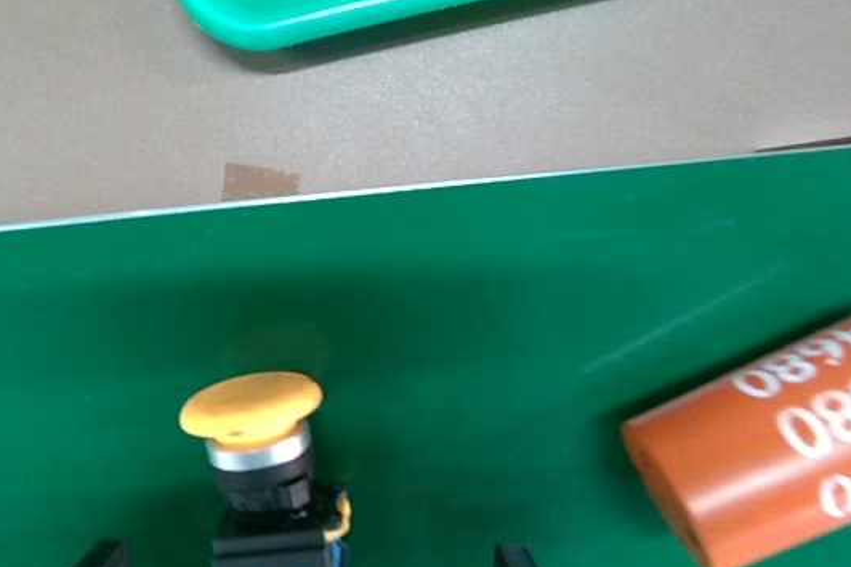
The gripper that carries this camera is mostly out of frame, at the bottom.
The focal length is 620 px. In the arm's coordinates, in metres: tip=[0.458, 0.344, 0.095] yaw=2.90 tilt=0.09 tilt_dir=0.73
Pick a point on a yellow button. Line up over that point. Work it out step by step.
Yellow button: pixel (262, 500)
Going straight down, the gripper lands at: (317, 559)
Offset right in the picture ≈ -0.015 m
Offset up in the picture ≈ 0.015 m
Picture right, in the arm's axes = (cos(yaw), sin(yaw)) = (cos(2.90), sin(2.90)) = (-0.971, 0.239)
Picture up, in the arm's axes = (-sin(yaw), cos(yaw)) = (-0.239, -0.971)
Move = offset right * picture right + offset up * picture up = -0.015 * (-0.971, 0.239) + 0.015 * (-0.239, -0.971) = (0.011, -0.018) m
Target = tip + move = (0.458, 0.344) + (0.011, -0.018) = (0.469, 0.326) m
Length of the move = sqrt(0.011^2 + (-0.018)^2) = 0.021 m
Lined up before moving (within 0.02 m)? 0.021 >= 0.02, so no
